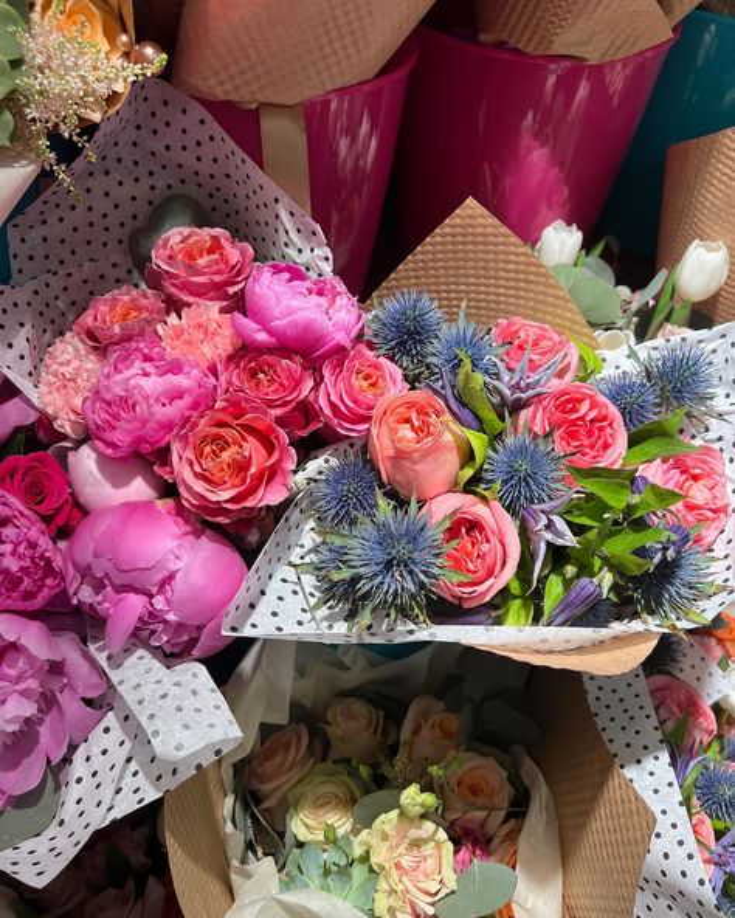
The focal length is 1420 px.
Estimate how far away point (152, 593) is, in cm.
81.7
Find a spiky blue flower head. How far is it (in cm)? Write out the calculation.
Position in the image: (407, 331)
Edge pixels: (400, 290), (414, 382)
Apparent size = √((414 - 400)² + (382 - 290)²) = 93 px
Real size ≈ 5.8 cm
Distance = focal length × real size / apparent size = 1420 × 5.8 / 93 = 88.6 cm
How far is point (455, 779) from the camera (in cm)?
95.4
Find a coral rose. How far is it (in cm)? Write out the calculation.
Position in the image: (233, 461)
Edge pixels: (180, 493), (284, 431)
Apparent size = √((284 - 180)² + (493 - 431)²) = 121 px
Real size ≈ 6.9 cm
Distance = focal length × real size / apparent size = 1420 × 6.9 / 121 = 81.0 cm
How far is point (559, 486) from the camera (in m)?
0.82
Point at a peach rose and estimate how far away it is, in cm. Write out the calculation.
Position in the image: (476, 546)
Edge pixels: (465, 495), (487, 600)
Apparent size = √((487 - 465)² + (600 - 495)²) = 107 px
Real size ≈ 6.2 cm
Distance = focal length × real size / apparent size = 1420 × 6.2 / 107 = 82.3 cm
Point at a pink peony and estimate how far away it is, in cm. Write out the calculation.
Position in the image: (154, 576)
Edge pixels: (72, 537), (225, 611)
Apparent size = √((225 - 72)² + (611 - 537)²) = 170 px
Real size ≈ 9.8 cm
Distance = focal length × real size / apparent size = 1420 × 9.8 / 170 = 81.9 cm
